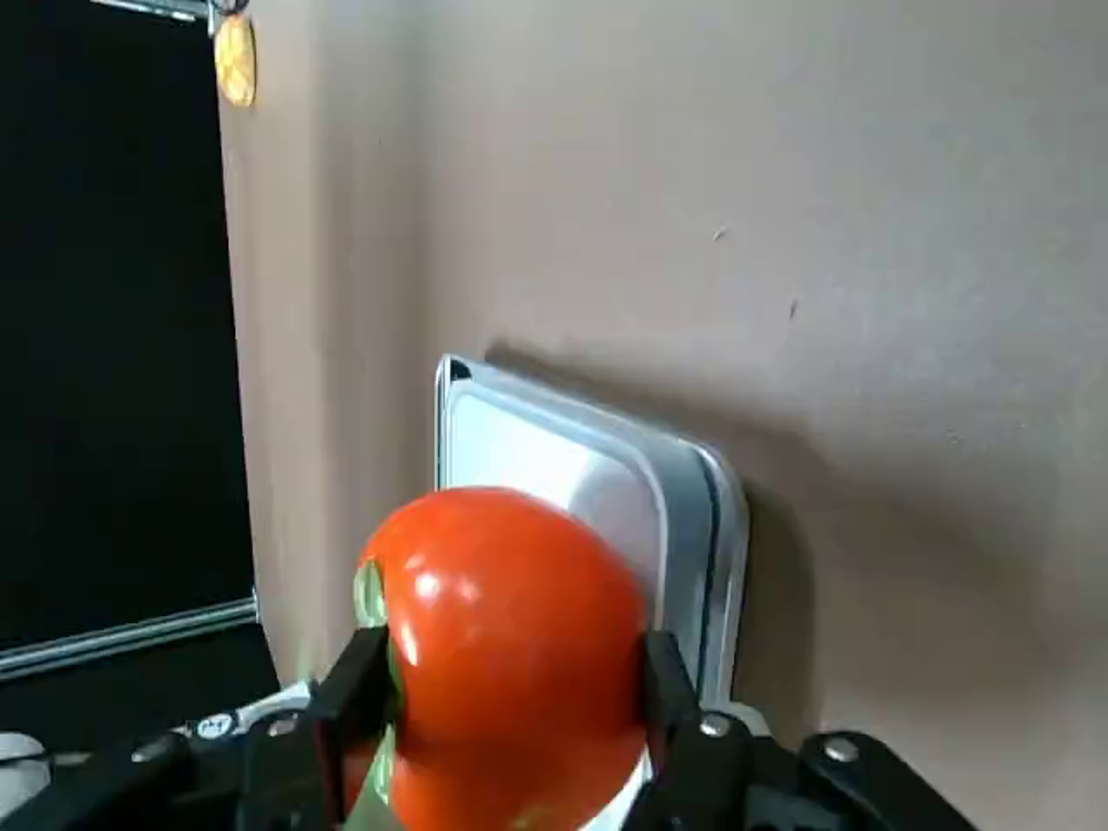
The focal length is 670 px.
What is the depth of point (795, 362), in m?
0.171
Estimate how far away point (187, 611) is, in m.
1.257
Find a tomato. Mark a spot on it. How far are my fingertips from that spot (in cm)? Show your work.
Where the fingertips would meet: at (519, 653), depth ≈ 15.6 cm
Tomato: at (516, 648), depth ≈ 12.9 cm
Forward = object depth - fingertip depth = 12.9 - 15.6 = -2.7 cm
Right of the fingertips ≈ 0.1 cm
Down from the fingertips ≈ -1.0 cm
Total distance = √(forward² + right² + down²) = √((-2.7)² + 0.1² + (-1.0)²) = 2.9 cm
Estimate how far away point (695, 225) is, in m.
0.196
